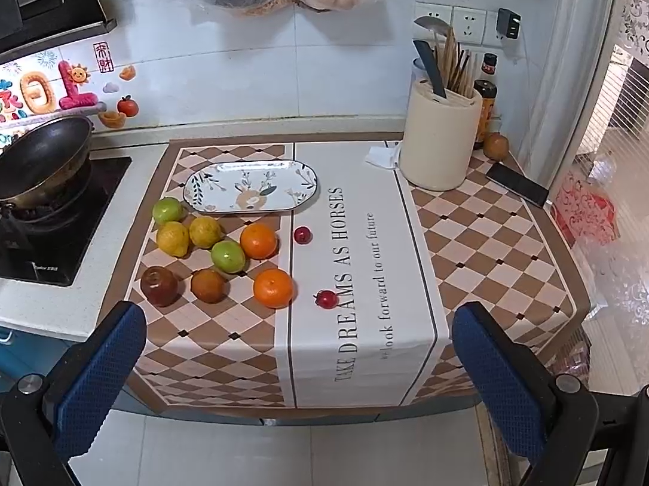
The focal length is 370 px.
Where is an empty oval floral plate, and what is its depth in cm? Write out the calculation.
Position in the image: (250, 187)
Endpoints: (182, 190), (317, 185)
Size in pixels = sqrt((317 - 182)^2 + (190 - 185)^2) = 135 px
Real size ≈ 28.2 cm
Depth = focal length * real size / size in pixels = 370 * 28.2 / 135 = 77.3 cm
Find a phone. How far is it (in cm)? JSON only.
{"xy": [516, 184], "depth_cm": 74.5}
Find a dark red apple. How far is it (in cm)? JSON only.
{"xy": [160, 285], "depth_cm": 54.7}
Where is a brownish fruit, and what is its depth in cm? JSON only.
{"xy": [208, 285], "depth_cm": 55.4}
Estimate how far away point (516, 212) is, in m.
0.69
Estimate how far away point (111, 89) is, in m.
0.83
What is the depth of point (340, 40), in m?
0.77
